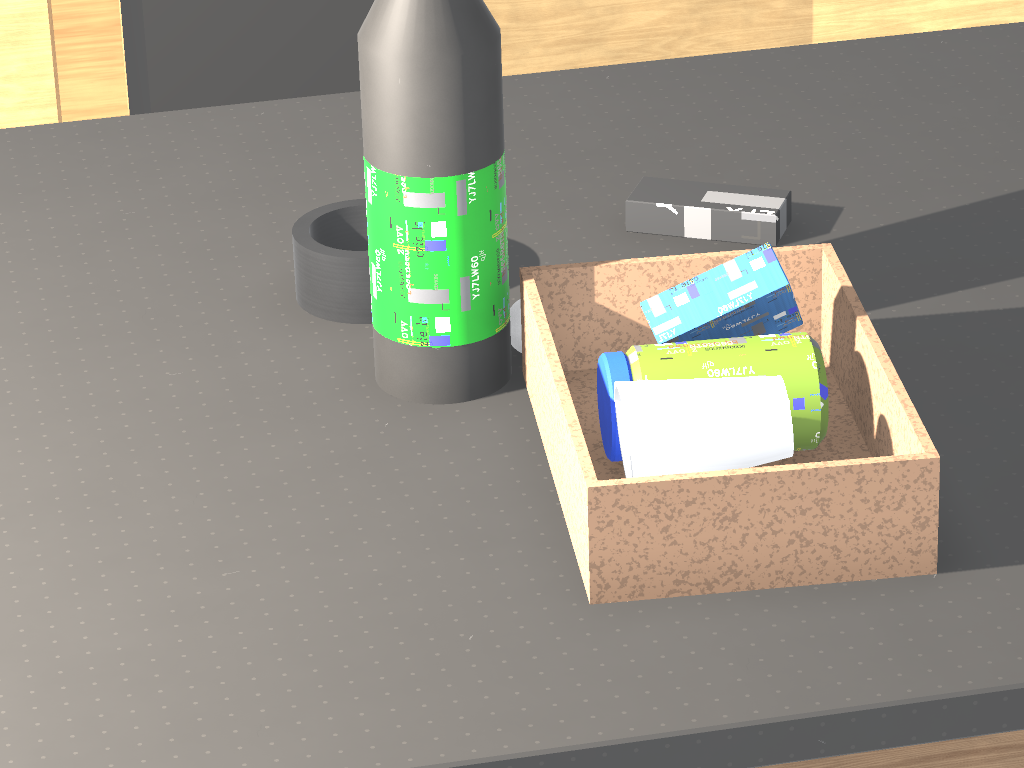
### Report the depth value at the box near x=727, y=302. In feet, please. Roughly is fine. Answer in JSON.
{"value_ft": 7}

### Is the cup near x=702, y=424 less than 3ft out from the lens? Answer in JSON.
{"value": false}

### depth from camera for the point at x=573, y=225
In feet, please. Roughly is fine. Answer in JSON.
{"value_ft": 8}

